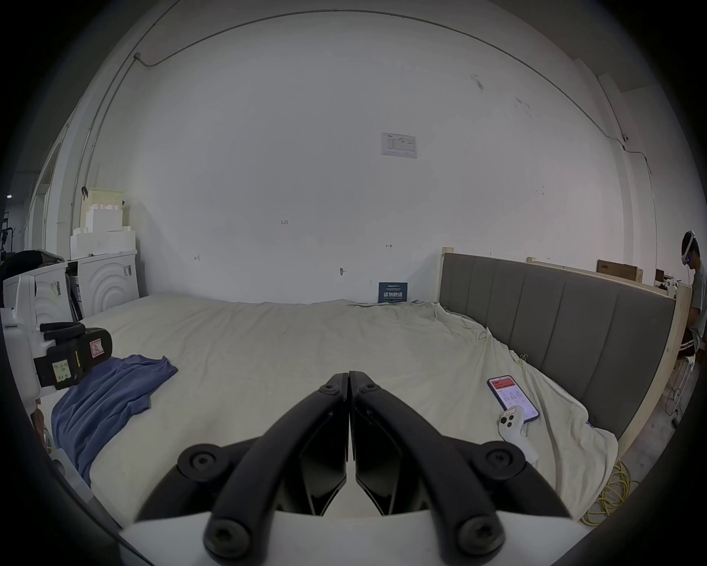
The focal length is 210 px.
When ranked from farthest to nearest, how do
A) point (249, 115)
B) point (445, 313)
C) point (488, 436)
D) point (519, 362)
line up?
1. point (249, 115)
2. point (445, 313)
3. point (519, 362)
4. point (488, 436)

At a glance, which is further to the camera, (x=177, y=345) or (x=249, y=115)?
(x=249, y=115)

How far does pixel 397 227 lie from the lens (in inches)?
46.25

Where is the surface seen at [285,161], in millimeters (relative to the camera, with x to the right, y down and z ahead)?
(-408, -724, 1071)

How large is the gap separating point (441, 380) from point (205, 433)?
1.766 ft

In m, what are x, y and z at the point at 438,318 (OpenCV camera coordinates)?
(0.366, 0.152, 0.859)

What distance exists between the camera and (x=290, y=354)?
1.930 feet

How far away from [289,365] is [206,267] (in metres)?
1.06

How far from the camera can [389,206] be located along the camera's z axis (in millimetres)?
1151

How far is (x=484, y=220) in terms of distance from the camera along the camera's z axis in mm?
1188

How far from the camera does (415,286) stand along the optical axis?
4.072ft

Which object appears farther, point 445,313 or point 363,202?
point 363,202

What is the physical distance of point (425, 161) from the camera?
1.10m

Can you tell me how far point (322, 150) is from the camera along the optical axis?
1070mm

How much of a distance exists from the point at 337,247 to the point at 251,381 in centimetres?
87.5

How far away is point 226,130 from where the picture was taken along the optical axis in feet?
3.24

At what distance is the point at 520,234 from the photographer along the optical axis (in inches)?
47.93

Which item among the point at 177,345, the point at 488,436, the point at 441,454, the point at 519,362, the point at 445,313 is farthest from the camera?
the point at 445,313

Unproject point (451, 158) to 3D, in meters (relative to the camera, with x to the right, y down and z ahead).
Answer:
(0.627, -0.806, 1.104)

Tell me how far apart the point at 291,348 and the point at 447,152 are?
1402 mm

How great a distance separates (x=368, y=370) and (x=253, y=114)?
5.200ft

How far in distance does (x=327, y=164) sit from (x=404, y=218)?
55.3 cm

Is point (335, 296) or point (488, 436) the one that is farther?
point (335, 296)
